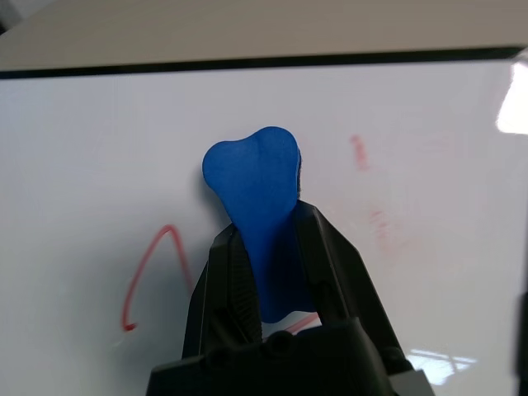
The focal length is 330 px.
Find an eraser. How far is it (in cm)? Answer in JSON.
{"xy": [255, 206], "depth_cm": 12.5}
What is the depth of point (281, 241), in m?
0.126
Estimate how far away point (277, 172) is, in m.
0.124
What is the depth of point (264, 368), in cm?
6.1
